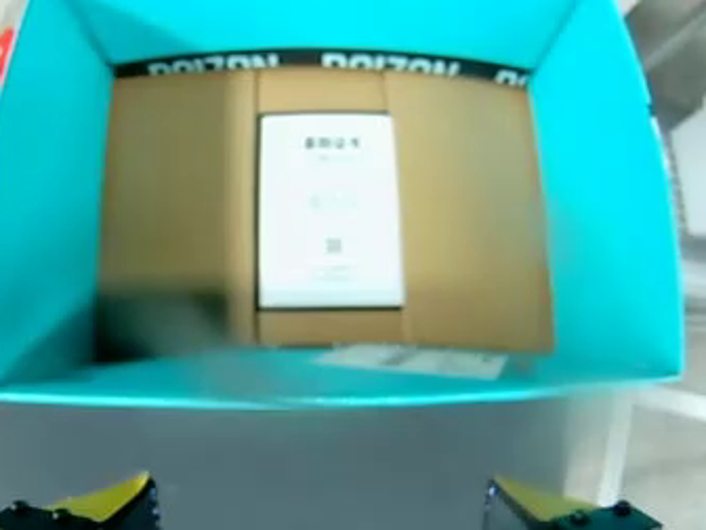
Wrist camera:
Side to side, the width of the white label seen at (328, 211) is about 0.111 metres.
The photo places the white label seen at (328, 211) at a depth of 0.345 metres.
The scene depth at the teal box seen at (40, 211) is 0.249 metres.
